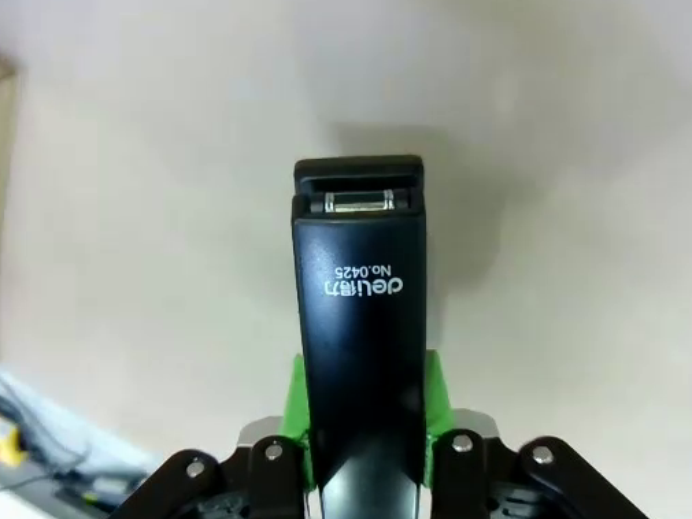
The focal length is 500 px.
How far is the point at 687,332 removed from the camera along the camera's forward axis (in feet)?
0.568

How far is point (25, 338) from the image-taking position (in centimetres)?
25.7

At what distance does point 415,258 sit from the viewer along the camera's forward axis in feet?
0.347

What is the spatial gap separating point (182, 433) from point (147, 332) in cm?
8.2

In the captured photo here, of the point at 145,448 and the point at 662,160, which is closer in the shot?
the point at 662,160

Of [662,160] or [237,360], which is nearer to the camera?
[662,160]

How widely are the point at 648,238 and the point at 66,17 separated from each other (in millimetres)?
223

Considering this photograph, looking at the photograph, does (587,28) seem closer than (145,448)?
Yes

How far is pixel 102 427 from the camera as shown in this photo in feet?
0.964

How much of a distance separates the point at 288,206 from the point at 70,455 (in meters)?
0.673

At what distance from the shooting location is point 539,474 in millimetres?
97

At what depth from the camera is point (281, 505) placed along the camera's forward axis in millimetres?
94

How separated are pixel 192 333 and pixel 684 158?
0.213 m

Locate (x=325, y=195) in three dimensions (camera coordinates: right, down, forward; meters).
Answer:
(-0.004, -0.014, 0.107)

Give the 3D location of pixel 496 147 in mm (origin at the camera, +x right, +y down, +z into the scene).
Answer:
(47, -35, 149)

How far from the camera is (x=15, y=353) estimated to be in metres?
0.269

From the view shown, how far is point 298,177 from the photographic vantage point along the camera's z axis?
0.107m

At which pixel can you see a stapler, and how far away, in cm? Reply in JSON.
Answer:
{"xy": [361, 295], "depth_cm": 10.8}
